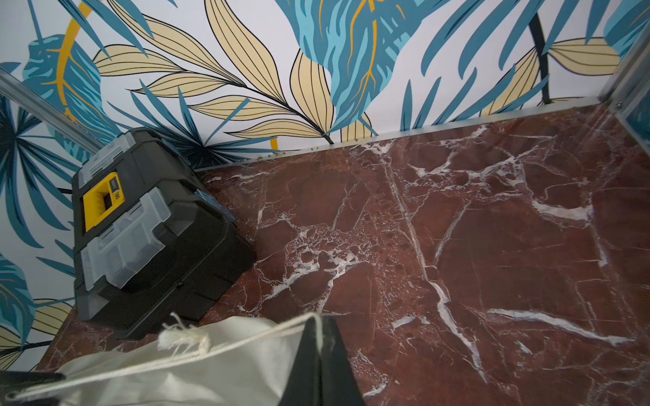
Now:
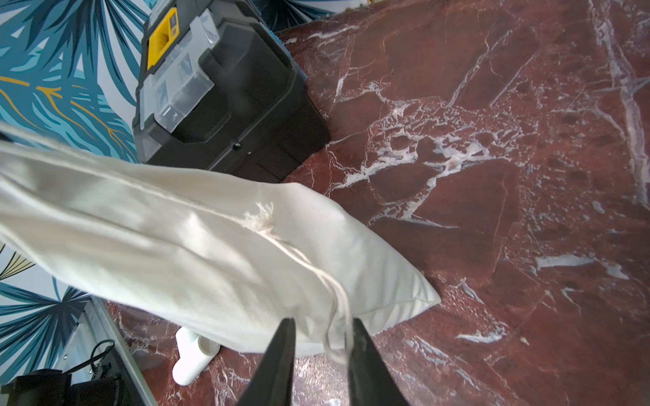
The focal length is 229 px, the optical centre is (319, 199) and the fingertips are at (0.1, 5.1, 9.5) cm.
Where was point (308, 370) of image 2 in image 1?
out of view
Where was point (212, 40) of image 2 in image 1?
[164, 215]
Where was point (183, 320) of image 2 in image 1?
out of view
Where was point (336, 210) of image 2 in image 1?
[266, 325]
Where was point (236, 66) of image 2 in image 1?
[184, 231]
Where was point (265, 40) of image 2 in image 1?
[205, 209]
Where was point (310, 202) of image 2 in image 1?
[245, 327]
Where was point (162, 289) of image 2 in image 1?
out of view
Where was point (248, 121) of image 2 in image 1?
[190, 263]
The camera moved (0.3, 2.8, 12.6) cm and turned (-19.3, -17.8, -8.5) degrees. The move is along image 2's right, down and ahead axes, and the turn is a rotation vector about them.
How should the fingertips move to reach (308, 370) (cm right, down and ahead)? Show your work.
In image 1: out of view, so can't triangulate
Estimated depth ≈ 25.8 cm
Right of the camera ≈ -1.2 cm
Down from the camera ≈ 18.1 cm
From the fingertips = (right, down, depth) − fingertips = (-1.2, 18.1, 25.8) − (0.1, 5.1, 9.5) = (-1.3, 13.0, 16.3) cm
Between the fingers? no
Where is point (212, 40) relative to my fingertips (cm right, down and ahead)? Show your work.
In image 1: (164, 215)
Lens distortion: small, but non-square pixels can throw off triangulation
Estimated depth ≈ 22.6 cm
Right of the camera ≈ -10.6 cm
Down from the camera ≈ -14.7 cm
From the fingertips = (right, down, depth) − fingertips = (-10.6, -14.7, 22.6) − (0.1, 5.1, 9.5) = (-10.7, -19.8, 13.1) cm
Between the fingers? no
